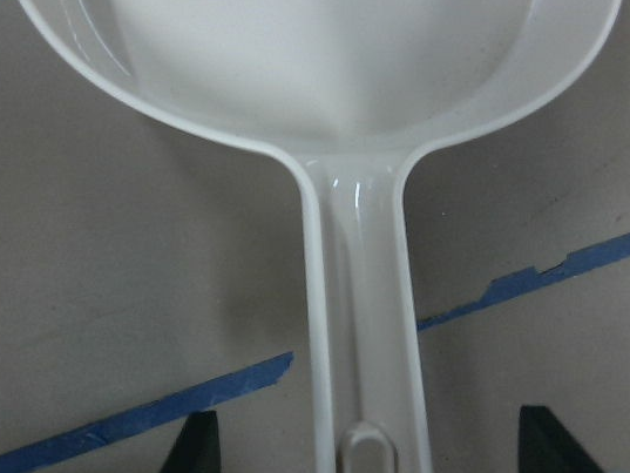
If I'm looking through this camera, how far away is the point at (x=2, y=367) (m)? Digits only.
0.208
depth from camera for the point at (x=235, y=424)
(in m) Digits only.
0.217
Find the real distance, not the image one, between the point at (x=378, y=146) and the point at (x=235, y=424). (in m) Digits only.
0.125
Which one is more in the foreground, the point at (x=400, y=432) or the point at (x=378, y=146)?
point at (x=400, y=432)
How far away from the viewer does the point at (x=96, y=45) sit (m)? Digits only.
0.206
